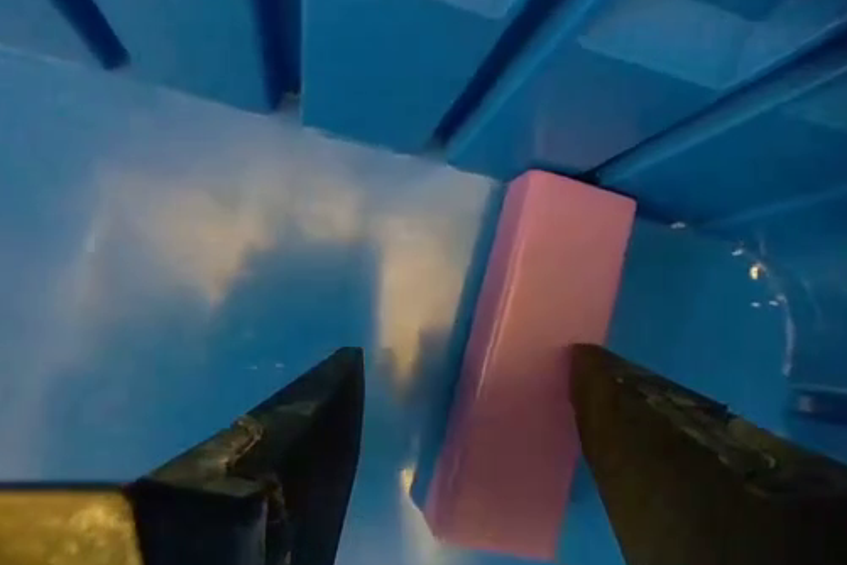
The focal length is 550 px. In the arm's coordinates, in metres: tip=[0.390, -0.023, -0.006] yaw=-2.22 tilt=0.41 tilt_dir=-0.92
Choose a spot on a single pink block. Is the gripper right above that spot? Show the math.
Single pink block: pixel (530, 357)
Going straight down, the gripper lands at: (473, 372)
Gap right in the picture ≈ 0.010 m
Gap up in the picture ≈ 0.004 m
Picture right, in the arm's axes = (cos(yaw), sin(yaw)) = (cos(-2.22), sin(-2.22)) = (-0.605, -0.797)
Picture up, in the arm's axes = (-sin(yaw), cos(yaw)) = (0.797, -0.605)
Move = gap right * picture right + gap up * picture up = 0.010 * (-0.605, -0.797) + 0.004 * (0.797, -0.605) = (-0.003, -0.010) m
Goal = tip + move = (0.390, -0.023) + (-0.003, -0.010) = (0.387, -0.033) m
Length of the move = sqrt((-0.003)^2 + (-0.010)^2) = 0.010 m
Lined up (within 0.02 m)? 0.010 < 0.02, so yes
